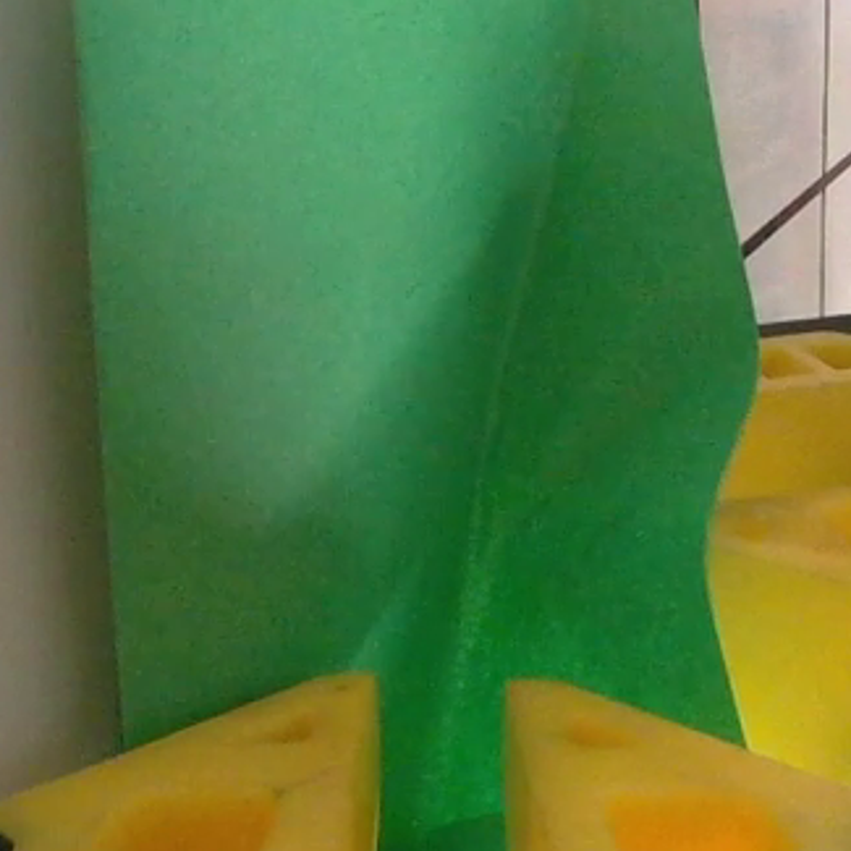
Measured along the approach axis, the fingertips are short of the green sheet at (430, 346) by 2.6 centimetres.
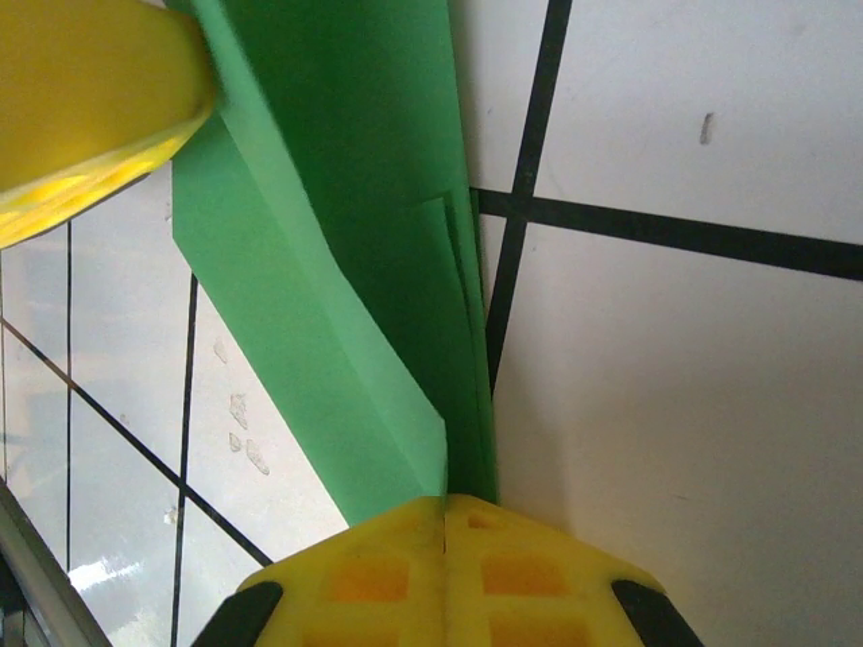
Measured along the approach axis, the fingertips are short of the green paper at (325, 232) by 2.5 centimetres.
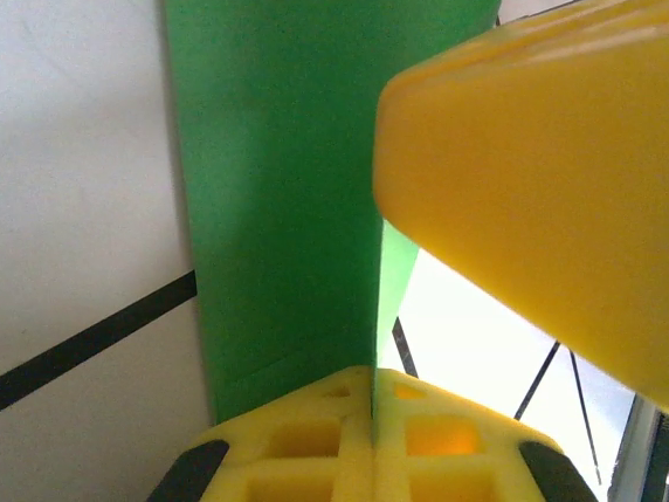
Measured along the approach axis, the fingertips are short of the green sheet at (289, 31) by 2.9 centimetres.
